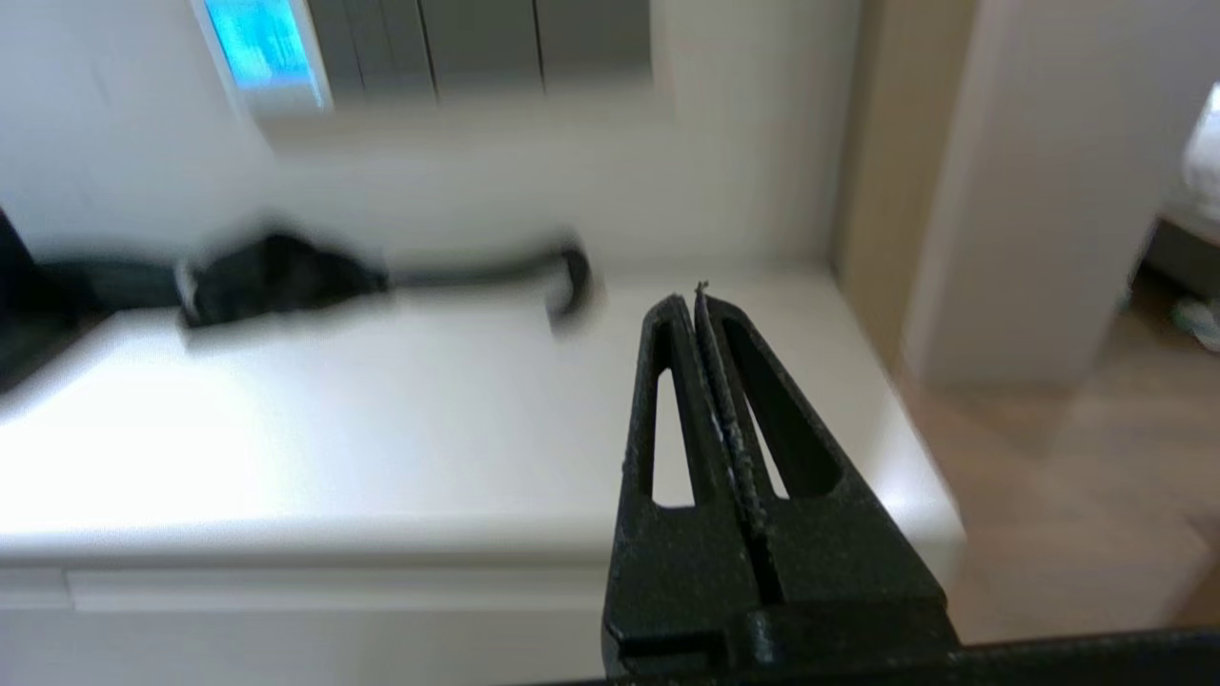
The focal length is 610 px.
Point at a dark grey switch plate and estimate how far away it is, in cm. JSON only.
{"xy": [480, 30], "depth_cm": 48.1}
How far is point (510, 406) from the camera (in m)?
0.402
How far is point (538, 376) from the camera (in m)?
0.421
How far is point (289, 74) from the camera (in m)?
0.513
